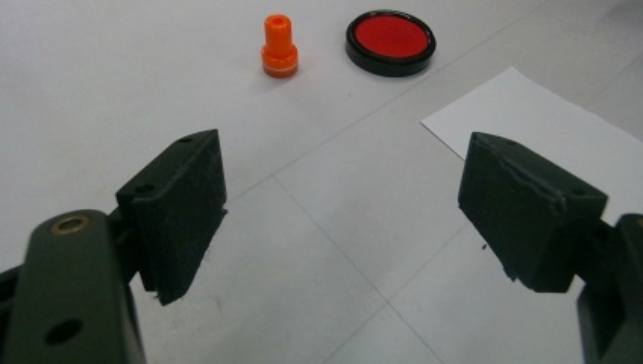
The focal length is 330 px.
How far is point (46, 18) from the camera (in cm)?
25.9
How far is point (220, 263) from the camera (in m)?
0.158
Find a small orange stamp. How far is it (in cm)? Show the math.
Position in the image: (279, 47)
Endpoints: (264, 46), (294, 46)
Span in pixels = 294 - 264 = 30 px
Actual span ≈ 2.1 cm
Distance from the camera = focal length · actual span / span in pixels = 330 · 2.1 / 30 = 23.1 cm
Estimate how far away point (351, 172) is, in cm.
19.3
